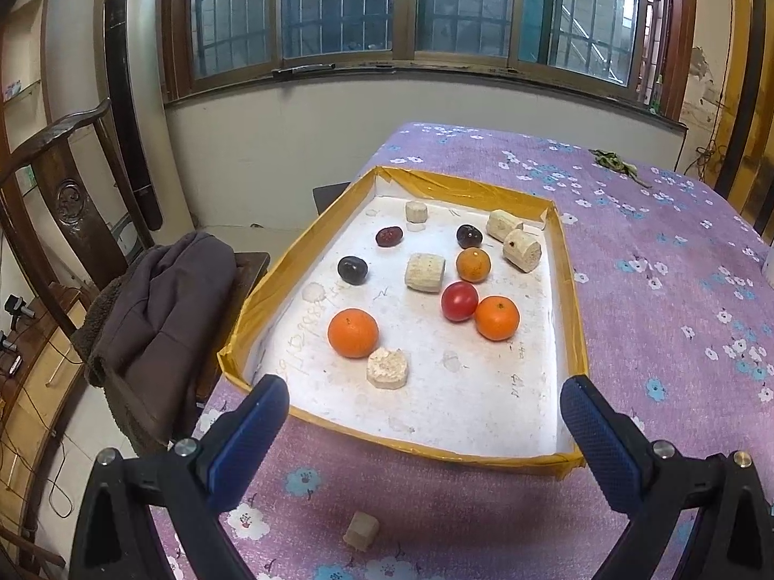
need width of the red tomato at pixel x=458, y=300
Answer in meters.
A grasp on the red tomato at pixel x=458, y=300 requires a jaw opening of about 0.029 meters.
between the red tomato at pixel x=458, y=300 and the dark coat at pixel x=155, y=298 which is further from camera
Comparing how far the red tomato at pixel x=458, y=300 and the dark coat at pixel x=155, y=298 are from the camera, the farther is the dark coat.
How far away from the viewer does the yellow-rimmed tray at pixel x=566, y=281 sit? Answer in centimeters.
From where the picture was taken, the yellow-rimmed tray at pixel x=566, y=281 is about 26.5 centimeters away.
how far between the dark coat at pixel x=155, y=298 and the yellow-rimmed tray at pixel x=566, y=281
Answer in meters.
The Euclidean distance from the dark coat at pixel x=155, y=298 to the yellow-rimmed tray at pixel x=566, y=281 measures 0.702 meters.
